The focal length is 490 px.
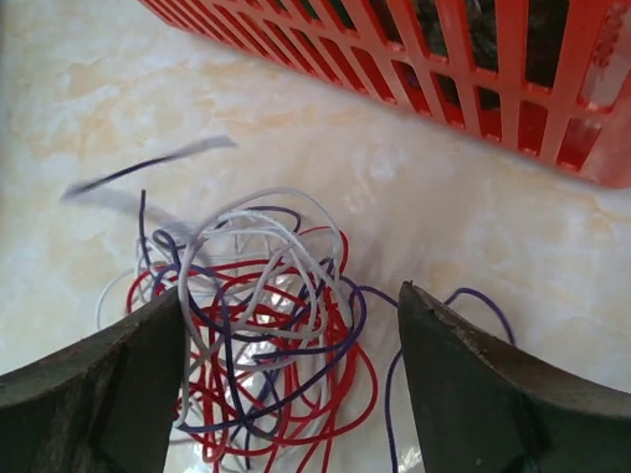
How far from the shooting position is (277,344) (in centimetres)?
19.8

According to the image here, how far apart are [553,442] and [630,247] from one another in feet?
0.455

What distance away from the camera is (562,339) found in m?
0.171

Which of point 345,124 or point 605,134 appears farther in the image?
point 345,124

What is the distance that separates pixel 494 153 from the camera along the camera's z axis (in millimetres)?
199

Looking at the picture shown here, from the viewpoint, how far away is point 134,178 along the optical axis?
268 millimetres

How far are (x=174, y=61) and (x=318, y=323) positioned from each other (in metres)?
0.183

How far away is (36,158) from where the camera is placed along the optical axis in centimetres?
30.5

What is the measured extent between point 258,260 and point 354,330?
57 millimetres

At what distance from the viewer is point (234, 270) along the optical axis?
22.7cm

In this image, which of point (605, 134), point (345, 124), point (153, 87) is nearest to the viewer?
point (605, 134)

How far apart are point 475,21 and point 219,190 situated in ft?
0.508

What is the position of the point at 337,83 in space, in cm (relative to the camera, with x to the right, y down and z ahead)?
(1.0, -6.9, 21.9)

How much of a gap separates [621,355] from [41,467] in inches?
6.73

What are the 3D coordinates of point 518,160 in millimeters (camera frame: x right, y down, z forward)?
(81, -30, 194)

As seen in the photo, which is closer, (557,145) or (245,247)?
(557,145)

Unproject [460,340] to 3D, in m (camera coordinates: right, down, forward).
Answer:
(0.030, 0.021, 0.100)

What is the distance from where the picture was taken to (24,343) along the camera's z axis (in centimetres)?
26.3

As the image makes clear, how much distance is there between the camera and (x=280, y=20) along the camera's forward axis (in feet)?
0.576

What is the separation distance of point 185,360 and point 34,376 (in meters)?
0.061

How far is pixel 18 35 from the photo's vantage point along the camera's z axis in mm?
356

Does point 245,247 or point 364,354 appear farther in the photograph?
point 245,247

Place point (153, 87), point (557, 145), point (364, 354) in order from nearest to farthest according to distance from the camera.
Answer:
point (557, 145) < point (364, 354) < point (153, 87)
